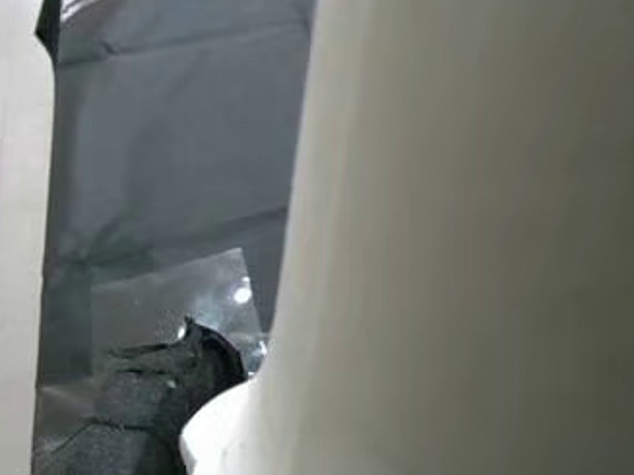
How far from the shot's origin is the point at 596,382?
0.153 feet

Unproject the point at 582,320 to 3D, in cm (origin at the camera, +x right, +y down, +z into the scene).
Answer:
(1.6, 0.5, 4.5)

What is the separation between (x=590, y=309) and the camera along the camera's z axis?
0.045 m

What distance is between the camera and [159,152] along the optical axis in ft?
1.164

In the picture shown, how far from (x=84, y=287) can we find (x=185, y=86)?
0.160 m

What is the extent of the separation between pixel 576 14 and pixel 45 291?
26.6 centimetres

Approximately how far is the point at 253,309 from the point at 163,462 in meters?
0.185

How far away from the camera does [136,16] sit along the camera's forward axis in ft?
1.641

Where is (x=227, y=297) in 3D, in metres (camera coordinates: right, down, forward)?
(-0.029, 0.020, 0.264)

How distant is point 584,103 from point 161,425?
0.052 metres

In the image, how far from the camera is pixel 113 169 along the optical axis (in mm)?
348

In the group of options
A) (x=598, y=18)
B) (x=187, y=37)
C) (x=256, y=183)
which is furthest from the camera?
(x=187, y=37)

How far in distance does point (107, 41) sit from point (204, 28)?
57 millimetres

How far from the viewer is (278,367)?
0.063 meters

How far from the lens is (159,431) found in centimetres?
7.6

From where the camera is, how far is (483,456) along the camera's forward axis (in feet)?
0.166

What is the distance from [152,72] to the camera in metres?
0.429

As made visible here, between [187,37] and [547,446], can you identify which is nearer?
[547,446]

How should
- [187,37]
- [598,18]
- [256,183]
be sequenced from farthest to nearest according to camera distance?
1. [187,37]
2. [256,183]
3. [598,18]

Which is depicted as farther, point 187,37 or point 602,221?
point 187,37

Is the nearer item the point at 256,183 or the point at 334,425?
the point at 334,425

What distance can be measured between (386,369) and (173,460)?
3.0cm

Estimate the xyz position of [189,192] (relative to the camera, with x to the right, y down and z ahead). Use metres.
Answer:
(-0.051, -0.017, 0.323)
